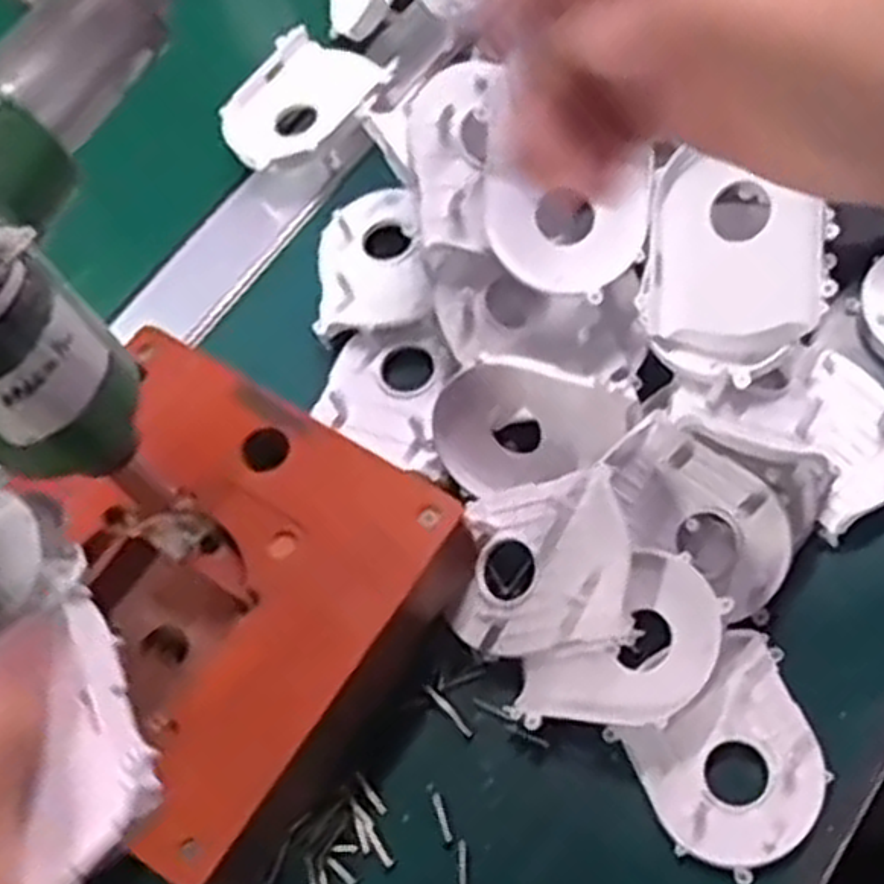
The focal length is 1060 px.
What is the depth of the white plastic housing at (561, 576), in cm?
40.8
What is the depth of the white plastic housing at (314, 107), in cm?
51.8
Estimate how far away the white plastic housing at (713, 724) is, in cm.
40.4
